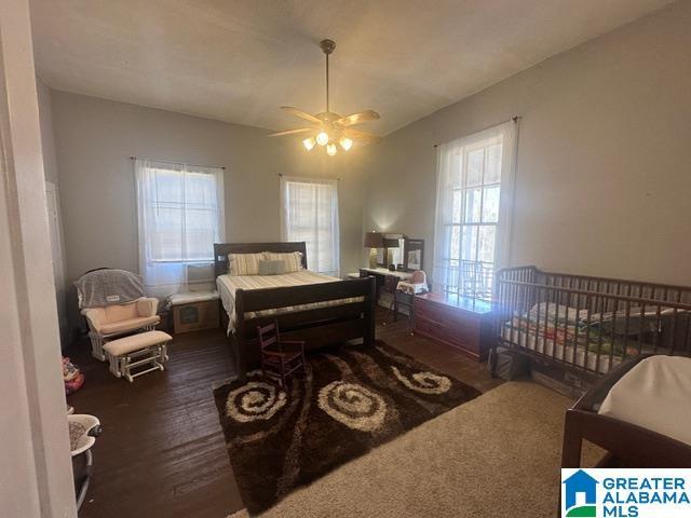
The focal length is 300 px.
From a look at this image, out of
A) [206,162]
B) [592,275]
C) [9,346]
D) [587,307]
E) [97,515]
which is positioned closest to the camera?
[9,346]

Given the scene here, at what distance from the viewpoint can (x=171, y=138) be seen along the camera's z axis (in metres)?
4.07

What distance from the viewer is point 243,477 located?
166cm

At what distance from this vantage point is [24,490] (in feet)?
1.63

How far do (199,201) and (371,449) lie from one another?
3.89 meters

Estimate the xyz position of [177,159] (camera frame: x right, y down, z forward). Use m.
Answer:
(-2.31, -1.37, 4.13)

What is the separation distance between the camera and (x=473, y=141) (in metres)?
3.68

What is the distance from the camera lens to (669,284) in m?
2.30

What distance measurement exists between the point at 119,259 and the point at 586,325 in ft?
16.6

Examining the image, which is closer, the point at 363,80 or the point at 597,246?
the point at 597,246

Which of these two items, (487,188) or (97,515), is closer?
(97,515)

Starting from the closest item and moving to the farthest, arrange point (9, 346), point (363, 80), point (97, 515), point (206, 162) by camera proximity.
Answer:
point (9, 346), point (97, 515), point (363, 80), point (206, 162)

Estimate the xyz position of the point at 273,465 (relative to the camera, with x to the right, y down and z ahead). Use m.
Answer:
(-0.42, 1.20, 1.74)

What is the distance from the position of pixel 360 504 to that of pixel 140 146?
454 centimetres

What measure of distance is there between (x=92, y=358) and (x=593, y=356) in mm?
4587

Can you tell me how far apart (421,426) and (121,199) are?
4.32 m

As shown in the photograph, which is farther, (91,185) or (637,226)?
(91,185)

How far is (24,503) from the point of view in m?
0.50

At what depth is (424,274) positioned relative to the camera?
14.1 feet

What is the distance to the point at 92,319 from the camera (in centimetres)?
296

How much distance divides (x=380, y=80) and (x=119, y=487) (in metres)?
3.93

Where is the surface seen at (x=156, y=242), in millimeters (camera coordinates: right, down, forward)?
(-2572, -227, 4082)

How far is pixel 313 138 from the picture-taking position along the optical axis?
2.78 meters
